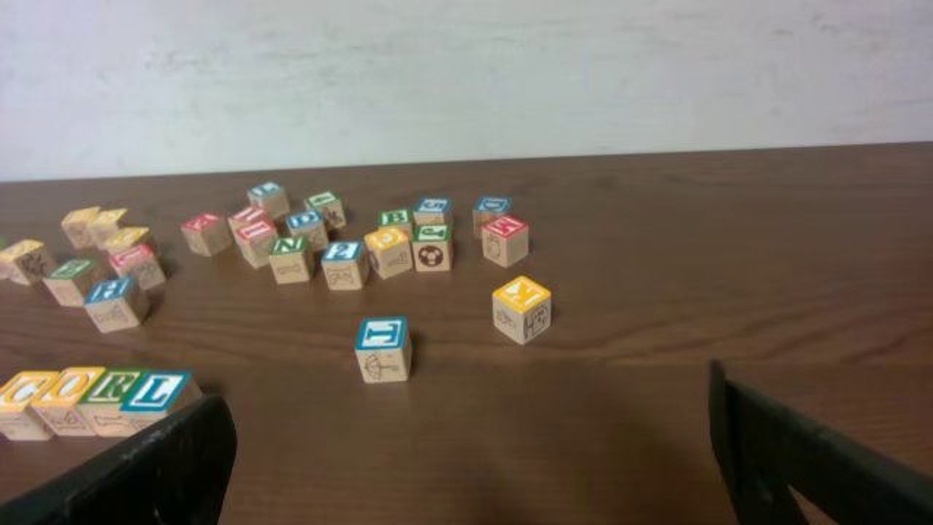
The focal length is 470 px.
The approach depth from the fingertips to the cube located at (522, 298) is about 0.21 metres.
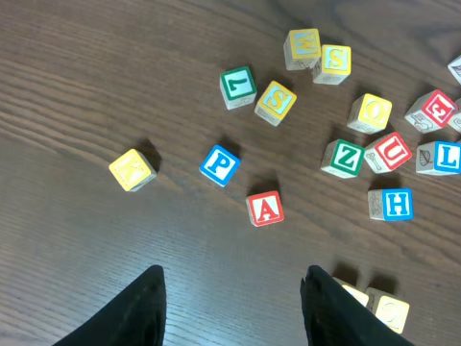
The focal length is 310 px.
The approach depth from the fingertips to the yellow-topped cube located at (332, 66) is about 0.26 metres.
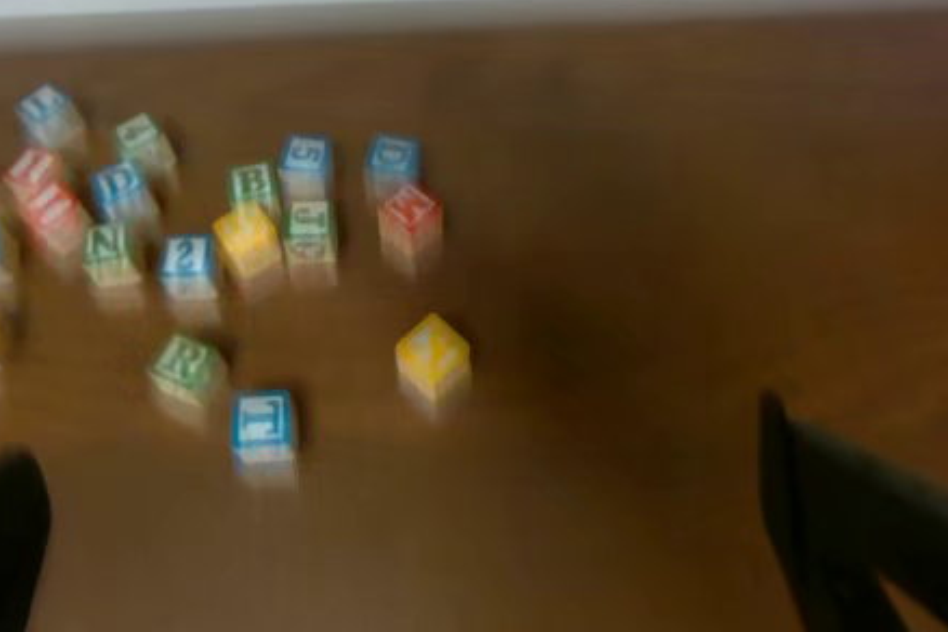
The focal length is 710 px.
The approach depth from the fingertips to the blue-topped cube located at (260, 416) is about 0.22 metres.
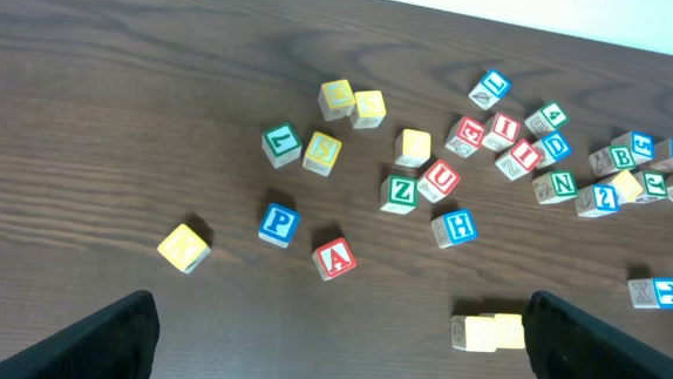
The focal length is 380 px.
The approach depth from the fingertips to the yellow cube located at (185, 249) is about 0.20 metres.
